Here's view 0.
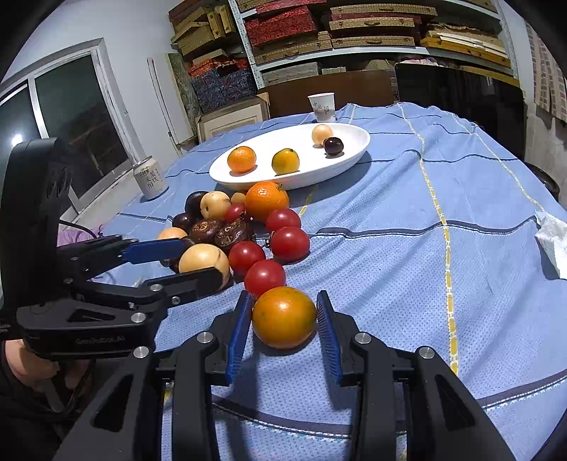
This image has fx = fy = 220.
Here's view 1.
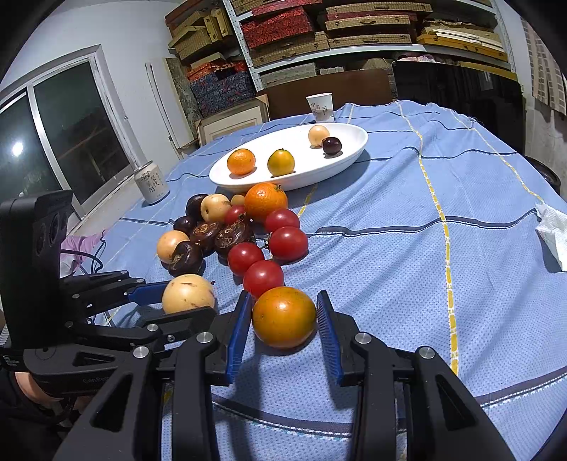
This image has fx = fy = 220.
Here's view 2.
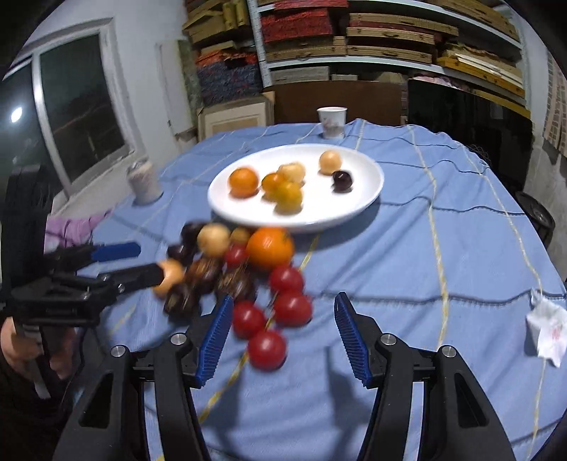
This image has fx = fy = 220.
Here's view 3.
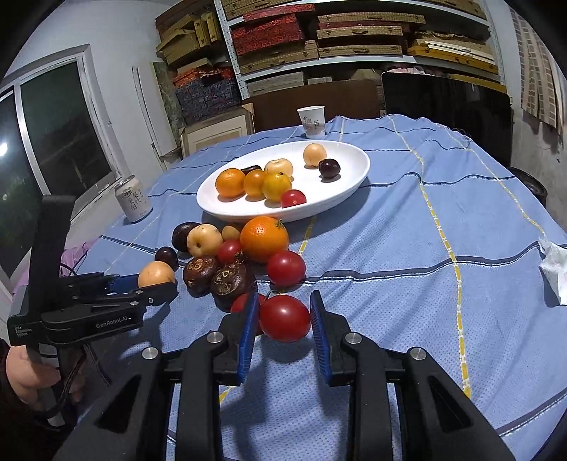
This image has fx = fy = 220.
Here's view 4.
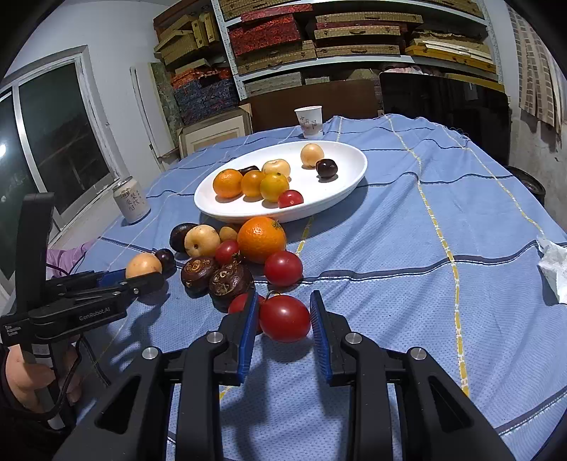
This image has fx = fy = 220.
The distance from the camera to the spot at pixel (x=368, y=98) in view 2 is 103.7 centimeters.
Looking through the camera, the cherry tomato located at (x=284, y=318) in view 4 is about 11.8 centimeters away.
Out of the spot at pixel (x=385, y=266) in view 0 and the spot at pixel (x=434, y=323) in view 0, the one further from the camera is the spot at pixel (x=385, y=266) in view 0.
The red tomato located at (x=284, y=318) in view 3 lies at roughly 11.8 centimeters from the camera.
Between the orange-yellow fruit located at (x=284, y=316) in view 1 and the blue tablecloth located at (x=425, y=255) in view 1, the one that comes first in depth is the orange-yellow fruit.
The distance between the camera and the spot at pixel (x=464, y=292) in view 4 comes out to 12.7 centimeters.
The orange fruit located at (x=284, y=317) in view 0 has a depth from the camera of 10.7 centimeters.
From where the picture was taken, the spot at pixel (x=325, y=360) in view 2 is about 14.4 centimeters away.
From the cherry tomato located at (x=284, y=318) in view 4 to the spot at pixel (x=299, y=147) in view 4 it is 35.3 centimeters.
